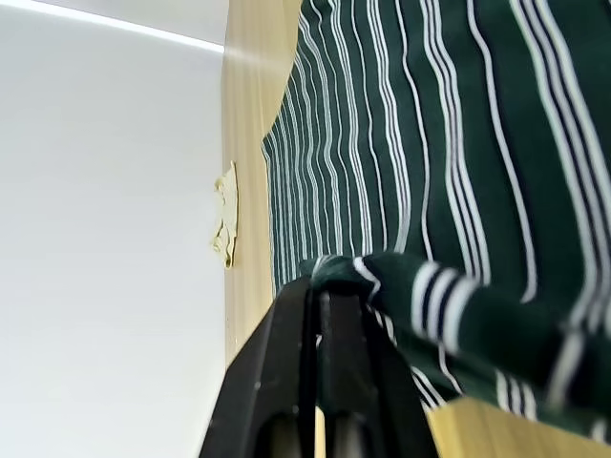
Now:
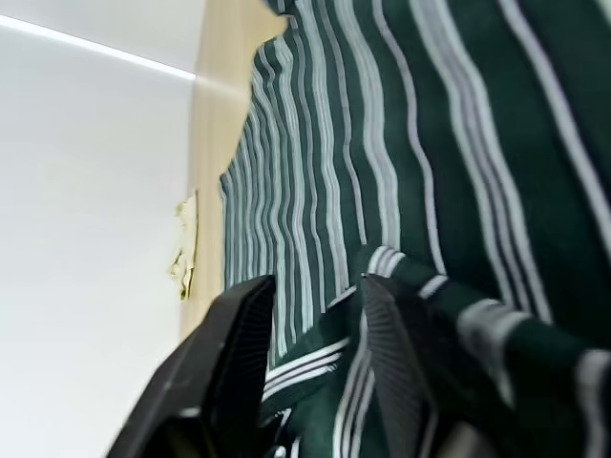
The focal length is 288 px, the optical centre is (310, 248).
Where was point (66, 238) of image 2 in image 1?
[122, 211]
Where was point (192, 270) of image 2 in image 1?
[235, 239]
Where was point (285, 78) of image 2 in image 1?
[334, 18]
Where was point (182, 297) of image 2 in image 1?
[227, 265]
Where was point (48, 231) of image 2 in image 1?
[106, 205]
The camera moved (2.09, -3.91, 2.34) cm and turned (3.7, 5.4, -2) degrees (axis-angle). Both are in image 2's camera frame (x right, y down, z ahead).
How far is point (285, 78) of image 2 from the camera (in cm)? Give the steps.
Match in image 1: (334, 18)
Lens distortion: small
With the camera's turn undone = (334, 18) rotated by (-3.7, -5.4, 2) degrees = (314, 48)
Parallax in y = 48 − 78 = -30 px
Pixels from centre = 48 − 248 = -200 px
Depth = (focal length × move down − pixels from centre × move ahead) / parallax = (288 × (-3.91) − (-200) × 2.34) / (-30) = (-1126.08 − (-468)) / (-30) = -658.08 / (-30) = 21.9 cm
